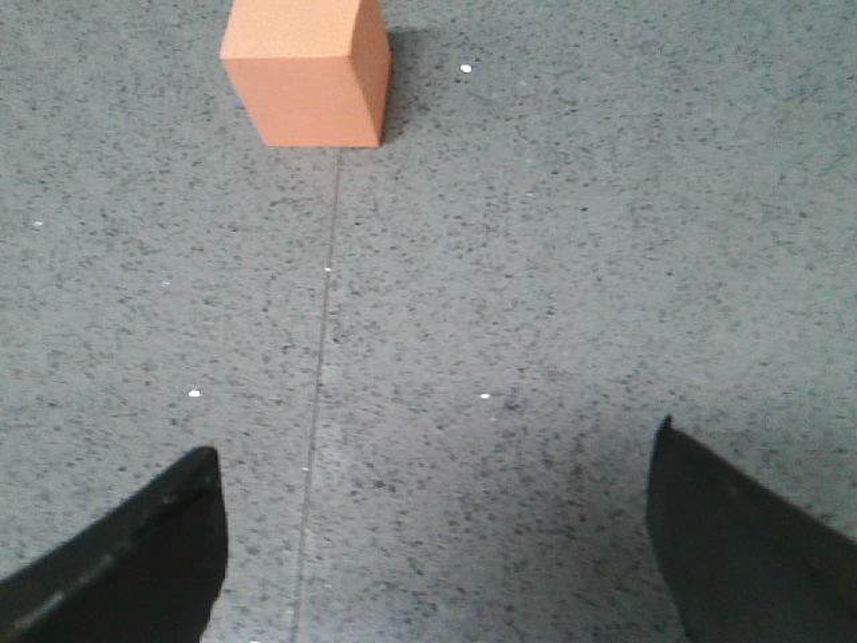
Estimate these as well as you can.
[request] how much do we shift the wrist sideways to center the fingers on the orange cube at (304,60)
Measure in metres. Round it. Answer in JSON. Use signs: + is right.
[reply] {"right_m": -0.06}
[request] How far into the scene is the orange cube at (304,60), counting from the camera? Measure in metres. Round it. Answer in JSON.
[reply] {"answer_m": 0.29}
[request] Robot, how far up or down in your own frame do you need to shift to line up with the orange cube at (304,60)? Measure in metres. Round it. Answer in JSON. Count up as positive.
[reply] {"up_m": 0.07}
